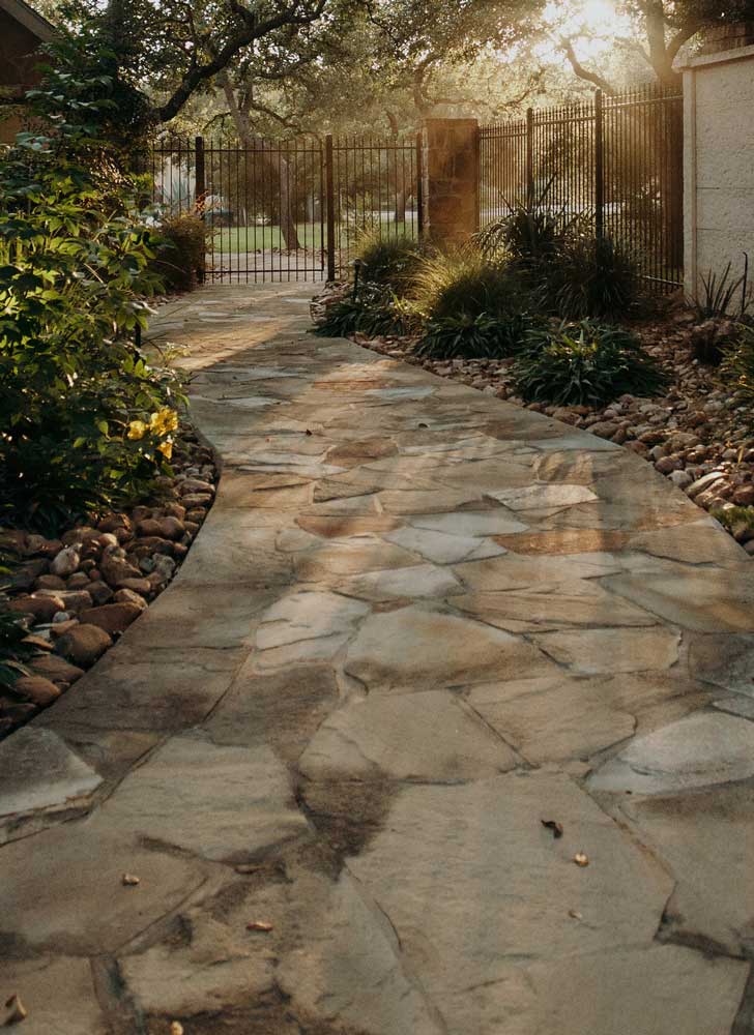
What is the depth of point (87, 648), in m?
3.756
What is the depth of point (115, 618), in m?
4.012
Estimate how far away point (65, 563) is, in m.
4.449
